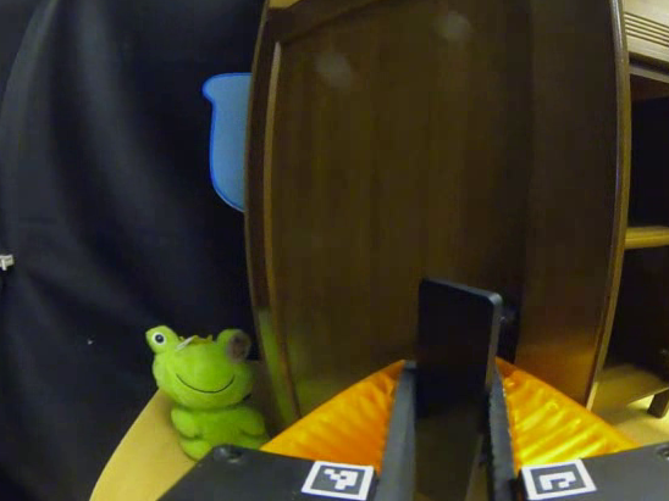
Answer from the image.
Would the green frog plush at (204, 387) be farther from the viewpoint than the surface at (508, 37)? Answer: yes
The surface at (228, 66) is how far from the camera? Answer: 69.9 cm
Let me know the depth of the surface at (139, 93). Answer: 70.1 cm
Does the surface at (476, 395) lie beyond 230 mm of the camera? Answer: no
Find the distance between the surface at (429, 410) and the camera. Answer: 13.1 cm
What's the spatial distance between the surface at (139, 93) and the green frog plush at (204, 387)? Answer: 64.5 cm
